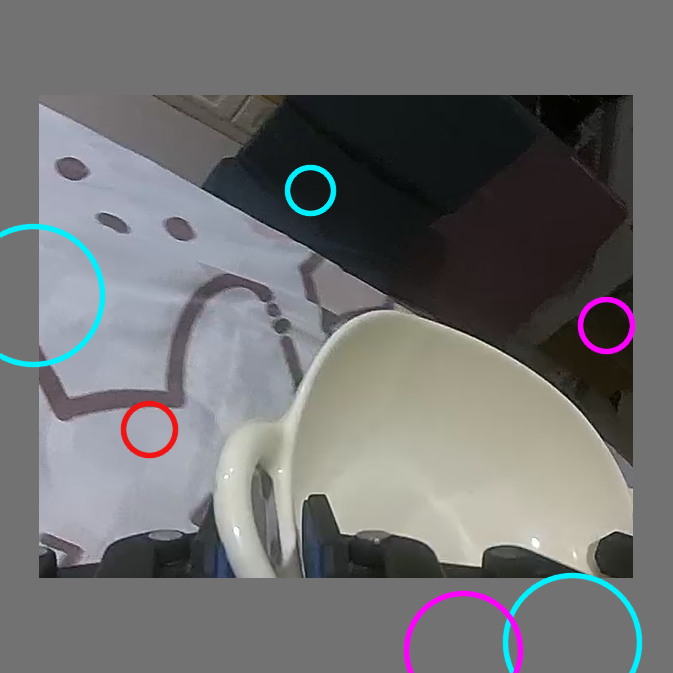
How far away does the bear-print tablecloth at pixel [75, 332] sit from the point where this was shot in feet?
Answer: 1 ft
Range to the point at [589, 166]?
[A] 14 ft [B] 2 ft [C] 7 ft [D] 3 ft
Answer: [C]
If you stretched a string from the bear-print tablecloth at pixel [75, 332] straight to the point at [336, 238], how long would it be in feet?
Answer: 3 ft
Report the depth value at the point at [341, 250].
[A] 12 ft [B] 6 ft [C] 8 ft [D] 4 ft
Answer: [D]
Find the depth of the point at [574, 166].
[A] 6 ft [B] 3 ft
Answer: [A]
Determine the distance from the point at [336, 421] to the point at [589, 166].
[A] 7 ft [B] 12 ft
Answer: [A]
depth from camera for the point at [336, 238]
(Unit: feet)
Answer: 4 ft
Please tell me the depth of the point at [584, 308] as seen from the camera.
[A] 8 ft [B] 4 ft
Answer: [A]
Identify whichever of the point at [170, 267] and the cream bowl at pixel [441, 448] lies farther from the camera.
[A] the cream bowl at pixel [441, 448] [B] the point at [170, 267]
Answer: [B]
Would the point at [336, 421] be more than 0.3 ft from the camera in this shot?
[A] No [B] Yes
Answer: [B]
